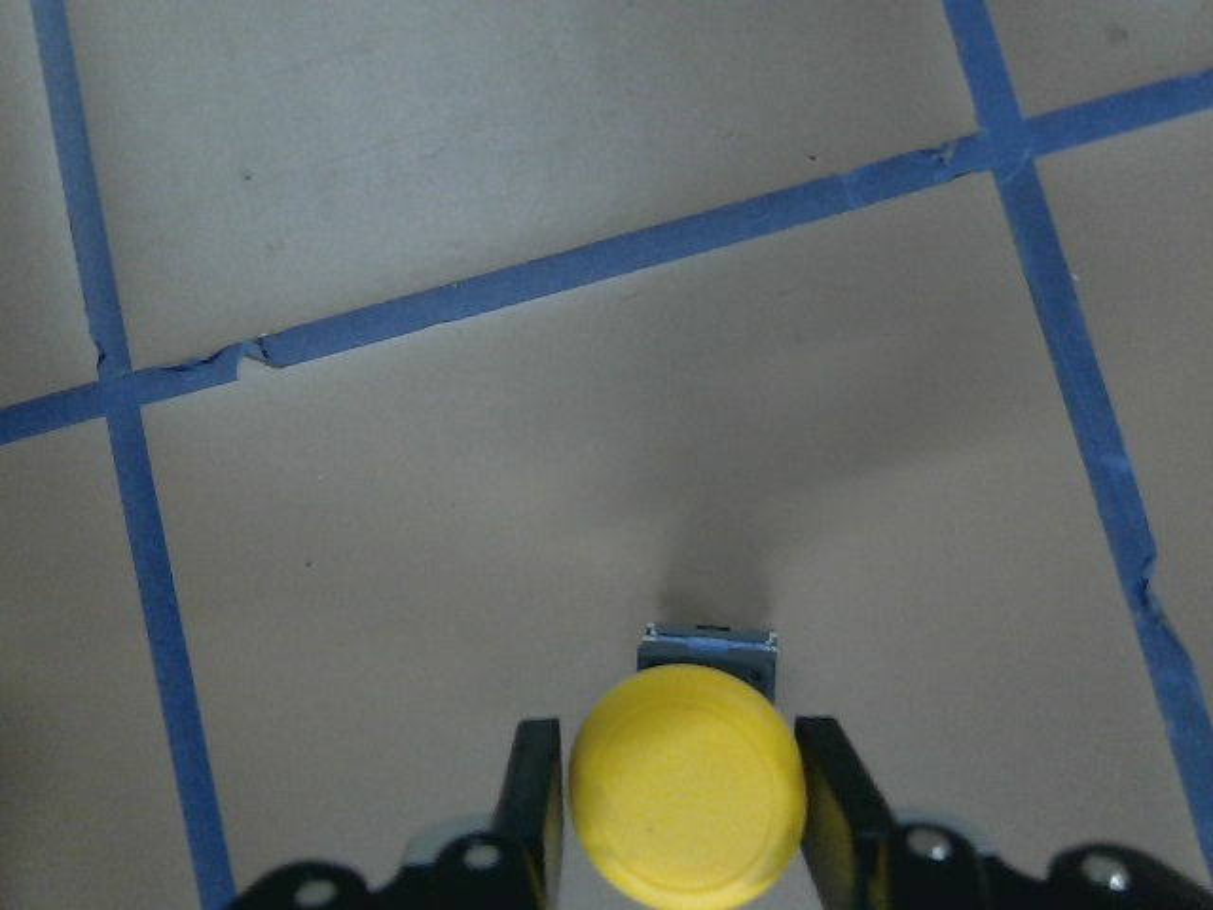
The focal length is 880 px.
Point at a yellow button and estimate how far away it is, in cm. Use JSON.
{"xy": [685, 772], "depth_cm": 14.5}
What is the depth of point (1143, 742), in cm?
20.4
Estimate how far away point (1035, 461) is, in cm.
21.2
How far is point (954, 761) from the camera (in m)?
0.209
